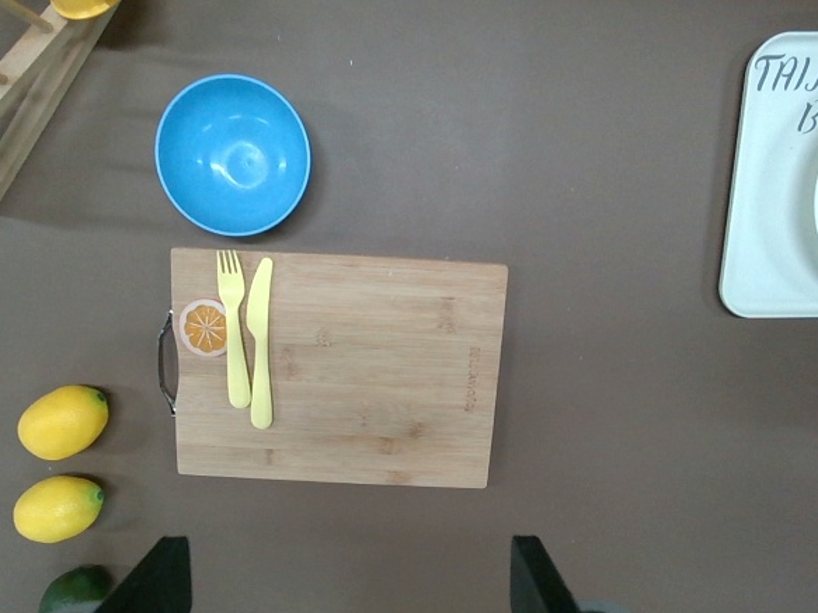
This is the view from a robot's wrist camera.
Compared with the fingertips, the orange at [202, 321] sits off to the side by 17.2 centimetres to the left.
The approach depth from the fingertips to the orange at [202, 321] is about 37.8 centimetres.
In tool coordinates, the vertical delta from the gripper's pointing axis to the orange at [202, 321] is 5.0 centimetres up.
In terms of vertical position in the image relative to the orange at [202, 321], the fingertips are further down.
